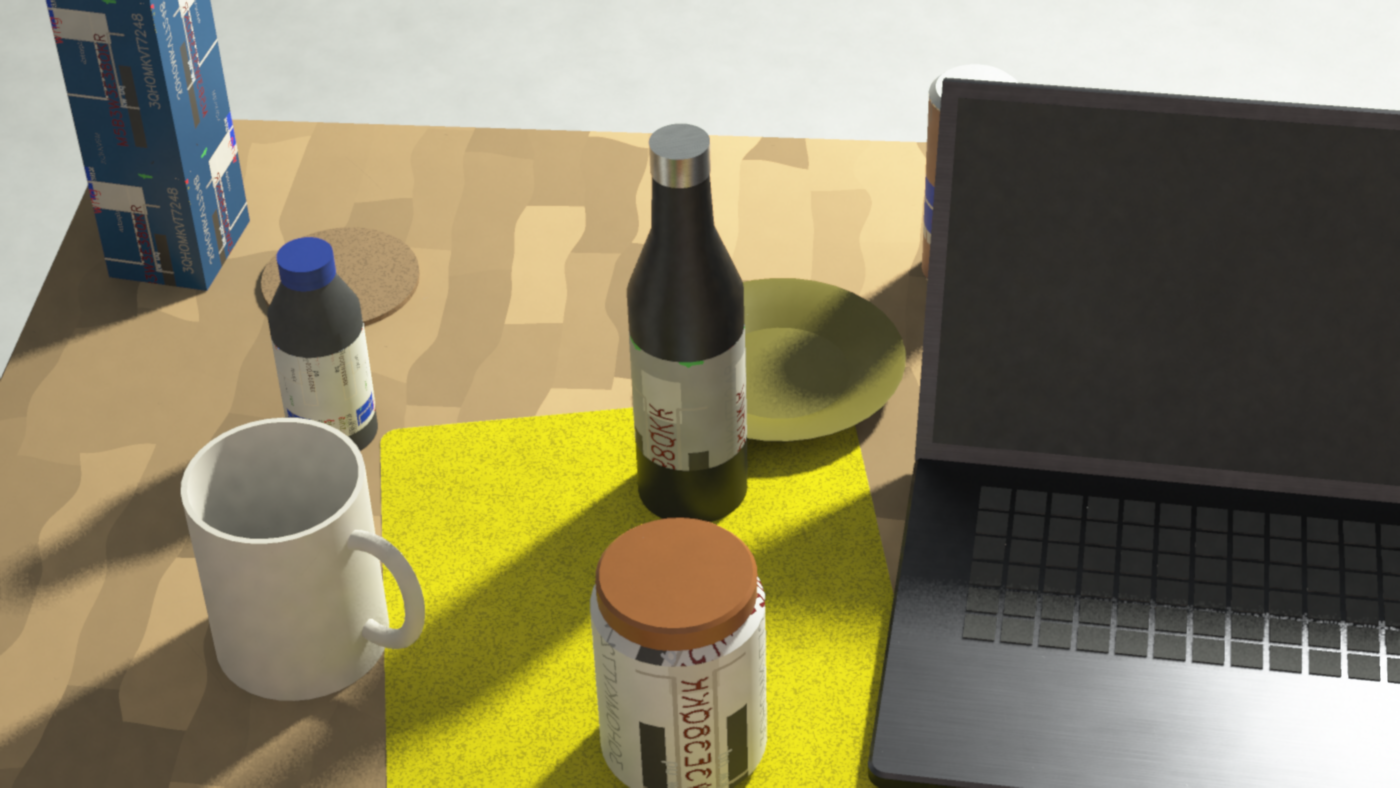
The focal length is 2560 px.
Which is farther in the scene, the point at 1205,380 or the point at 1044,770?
the point at 1205,380

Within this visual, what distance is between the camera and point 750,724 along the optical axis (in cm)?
121.4

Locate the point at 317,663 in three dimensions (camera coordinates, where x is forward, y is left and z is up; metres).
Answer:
(1.273, 0.190, -0.134)

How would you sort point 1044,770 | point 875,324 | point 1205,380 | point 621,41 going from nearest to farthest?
point 1044,770 < point 1205,380 < point 875,324 < point 621,41

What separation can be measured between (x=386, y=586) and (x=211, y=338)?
239mm

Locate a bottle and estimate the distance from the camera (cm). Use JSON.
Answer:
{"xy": [321, 343], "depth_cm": 136.6}

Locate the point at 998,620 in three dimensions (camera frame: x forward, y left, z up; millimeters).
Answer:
(1300, -151, -115)

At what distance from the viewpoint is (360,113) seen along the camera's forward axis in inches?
107.18

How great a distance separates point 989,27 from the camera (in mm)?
2813

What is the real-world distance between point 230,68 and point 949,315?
5.237 ft

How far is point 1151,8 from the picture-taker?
9.295 feet

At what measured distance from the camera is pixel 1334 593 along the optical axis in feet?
4.288

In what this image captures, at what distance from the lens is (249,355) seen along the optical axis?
1491mm

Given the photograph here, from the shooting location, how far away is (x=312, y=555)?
122.8 cm

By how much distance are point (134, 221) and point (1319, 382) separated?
686 mm

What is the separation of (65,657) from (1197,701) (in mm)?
573

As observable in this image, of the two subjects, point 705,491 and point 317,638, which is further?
point 705,491

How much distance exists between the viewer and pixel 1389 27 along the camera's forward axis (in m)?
2.793
